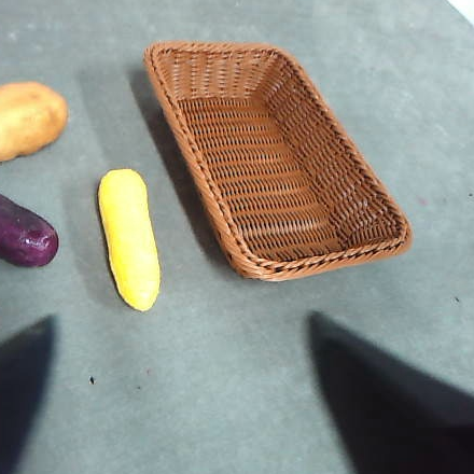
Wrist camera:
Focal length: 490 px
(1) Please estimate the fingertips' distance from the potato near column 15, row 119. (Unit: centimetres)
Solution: The gap is 34.0 centimetres.
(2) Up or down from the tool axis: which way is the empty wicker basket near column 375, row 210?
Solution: The gripper should go down.
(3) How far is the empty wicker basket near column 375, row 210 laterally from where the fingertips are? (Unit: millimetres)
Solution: Roughly 187 millimetres right.
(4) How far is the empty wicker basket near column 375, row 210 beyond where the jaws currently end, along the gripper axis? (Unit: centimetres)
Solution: Something like 33.7 centimetres.
